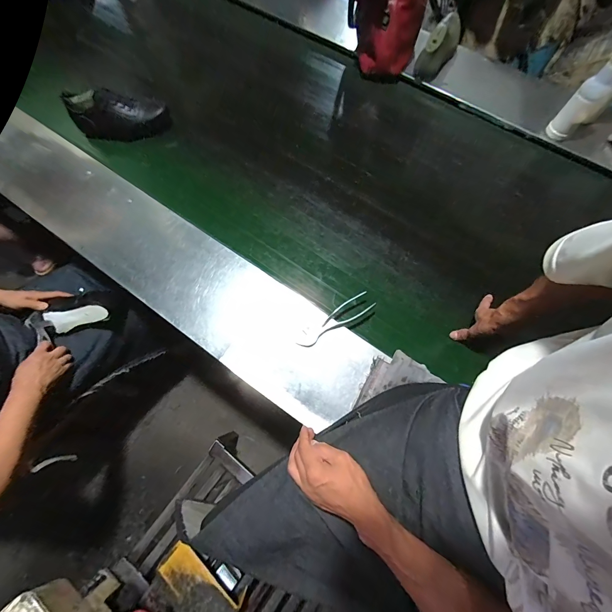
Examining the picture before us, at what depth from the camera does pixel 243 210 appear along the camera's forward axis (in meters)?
0.809

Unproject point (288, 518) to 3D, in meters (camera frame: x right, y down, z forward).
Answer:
(-0.027, 0.335, 0.470)

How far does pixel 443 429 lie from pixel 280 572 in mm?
391

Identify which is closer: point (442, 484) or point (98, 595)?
point (442, 484)

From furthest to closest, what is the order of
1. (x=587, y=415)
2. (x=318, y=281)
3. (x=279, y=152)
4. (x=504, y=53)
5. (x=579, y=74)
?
(x=504, y=53), (x=579, y=74), (x=279, y=152), (x=318, y=281), (x=587, y=415)

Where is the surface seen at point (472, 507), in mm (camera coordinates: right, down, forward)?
(198, 240, 355)

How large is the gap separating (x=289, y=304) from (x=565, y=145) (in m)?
0.902

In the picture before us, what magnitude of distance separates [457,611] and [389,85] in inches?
45.63

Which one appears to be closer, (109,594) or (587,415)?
(587,415)

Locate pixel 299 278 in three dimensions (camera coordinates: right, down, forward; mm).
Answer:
(-16, -68, 732)

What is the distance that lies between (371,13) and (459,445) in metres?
1.057

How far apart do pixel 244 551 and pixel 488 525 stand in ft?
1.249

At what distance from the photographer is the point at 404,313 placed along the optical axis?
2.321 ft

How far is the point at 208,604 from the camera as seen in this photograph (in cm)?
76.1

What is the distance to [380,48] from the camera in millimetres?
853

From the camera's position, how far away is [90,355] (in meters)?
0.876

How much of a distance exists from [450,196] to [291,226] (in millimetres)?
501

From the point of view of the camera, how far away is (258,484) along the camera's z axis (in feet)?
1.627

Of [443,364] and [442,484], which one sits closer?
[442,484]

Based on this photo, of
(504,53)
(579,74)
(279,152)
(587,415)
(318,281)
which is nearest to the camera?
(587,415)

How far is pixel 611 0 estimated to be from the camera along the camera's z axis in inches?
37.89

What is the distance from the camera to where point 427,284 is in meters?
0.728

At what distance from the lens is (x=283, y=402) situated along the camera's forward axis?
2.009ft
